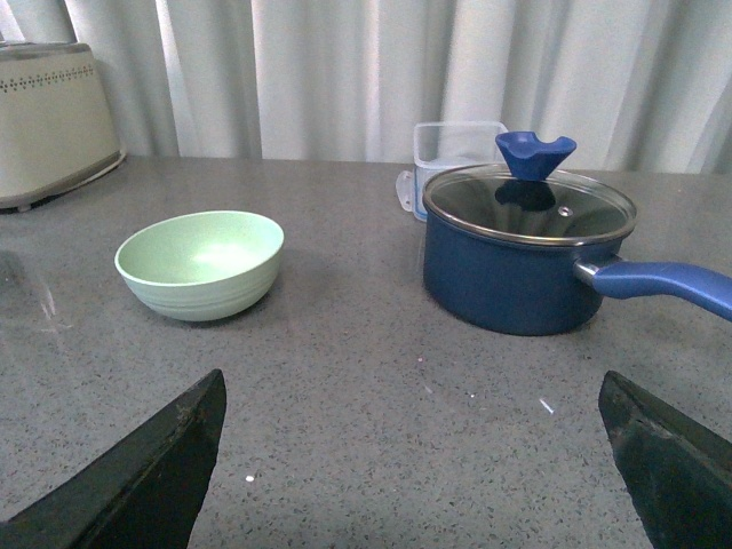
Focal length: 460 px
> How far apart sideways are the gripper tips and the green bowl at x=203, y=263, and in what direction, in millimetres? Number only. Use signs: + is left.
168
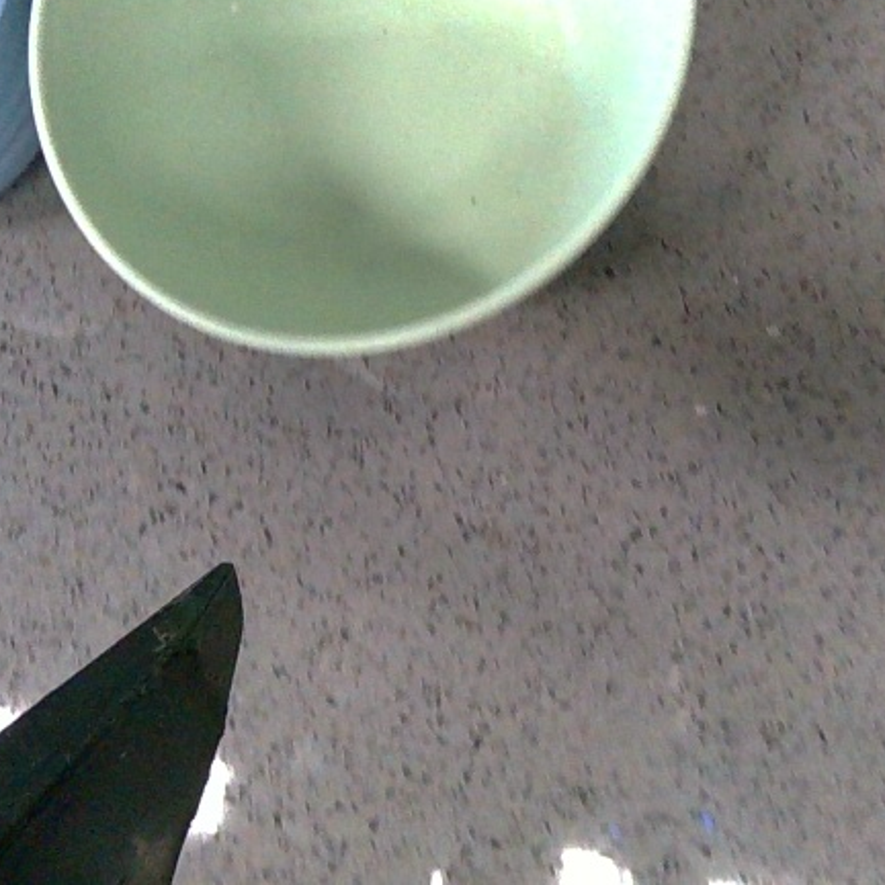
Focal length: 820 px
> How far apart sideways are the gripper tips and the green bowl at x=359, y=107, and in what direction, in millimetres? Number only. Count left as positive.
44
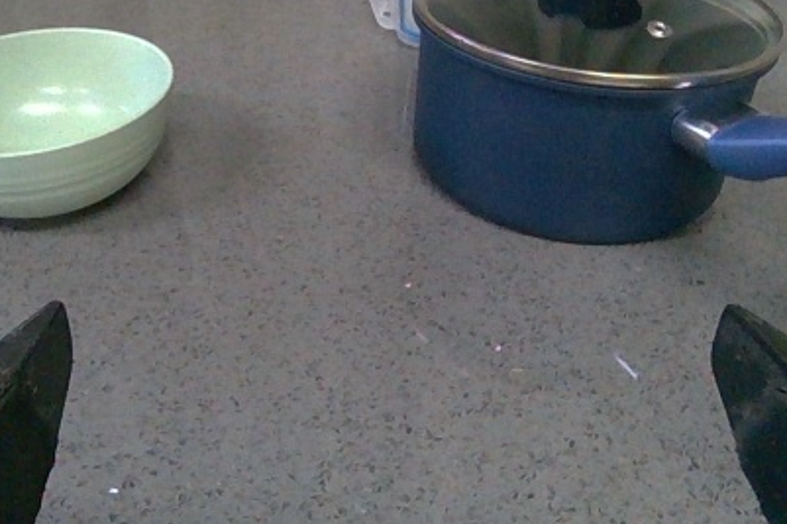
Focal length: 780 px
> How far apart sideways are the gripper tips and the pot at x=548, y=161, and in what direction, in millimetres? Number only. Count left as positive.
-96
